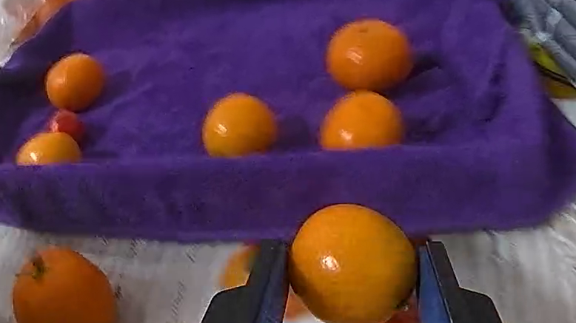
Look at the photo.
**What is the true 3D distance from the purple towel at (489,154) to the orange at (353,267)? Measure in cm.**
7.1 cm

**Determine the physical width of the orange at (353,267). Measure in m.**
0.033 m

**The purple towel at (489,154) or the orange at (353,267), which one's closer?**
the orange

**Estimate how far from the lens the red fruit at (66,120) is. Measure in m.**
0.221 m

